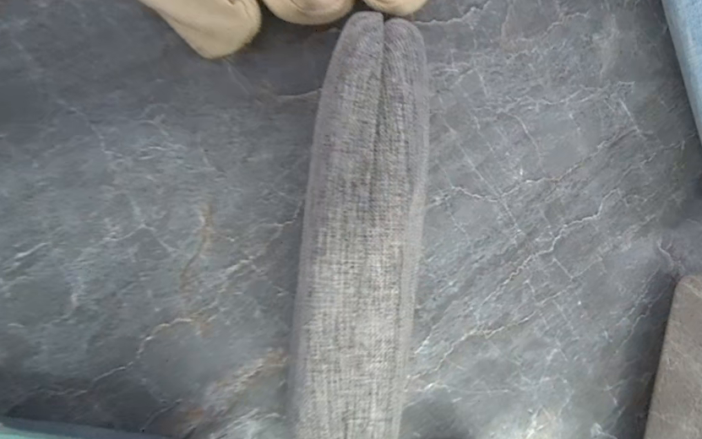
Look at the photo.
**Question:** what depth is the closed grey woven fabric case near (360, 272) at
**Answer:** 17.2 centimetres

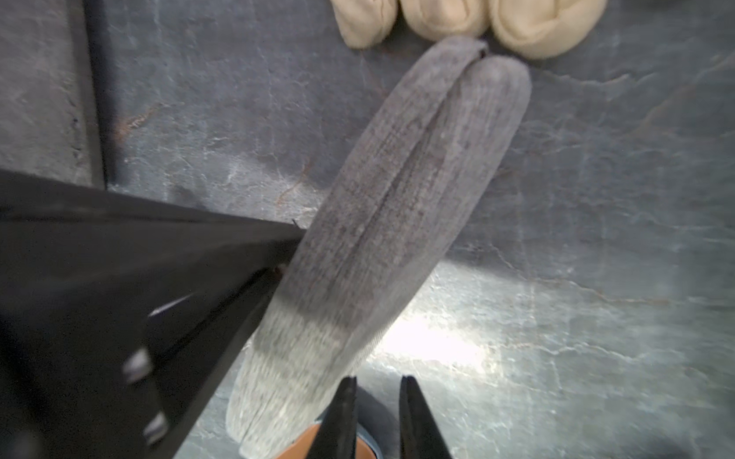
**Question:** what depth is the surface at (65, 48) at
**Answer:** 14.1 centimetres

